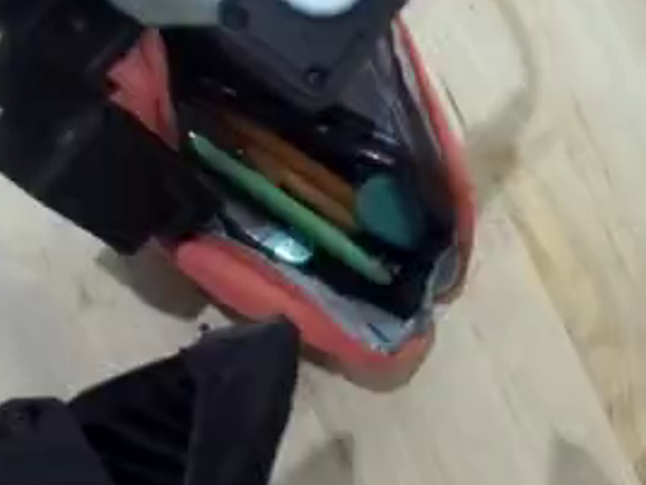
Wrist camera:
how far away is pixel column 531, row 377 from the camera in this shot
Its depth is about 45.1cm.

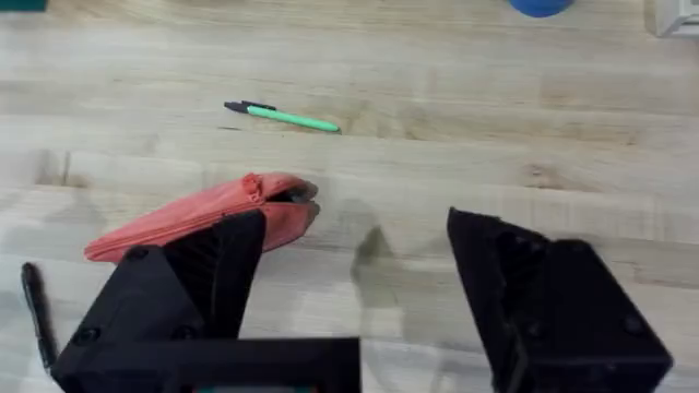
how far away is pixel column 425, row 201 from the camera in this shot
Its depth is about 44.8cm.

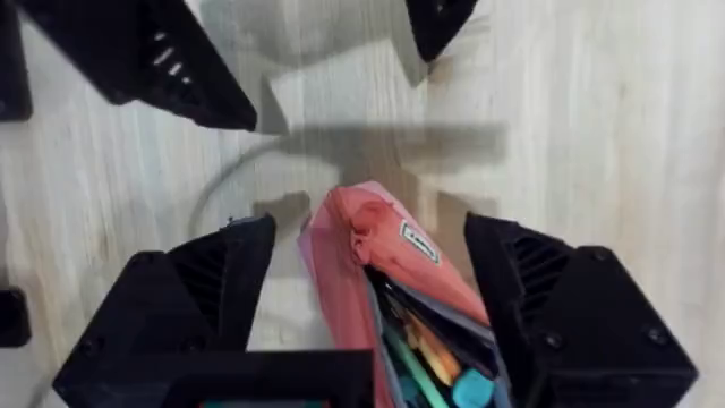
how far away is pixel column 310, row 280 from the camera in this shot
Its depth is about 32.6cm.

